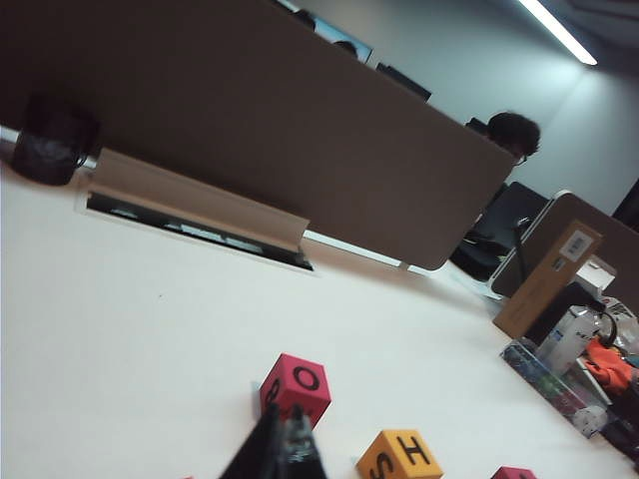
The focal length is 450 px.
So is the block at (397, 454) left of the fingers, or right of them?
right
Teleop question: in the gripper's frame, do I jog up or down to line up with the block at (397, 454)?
down
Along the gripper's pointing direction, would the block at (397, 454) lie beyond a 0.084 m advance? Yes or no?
yes
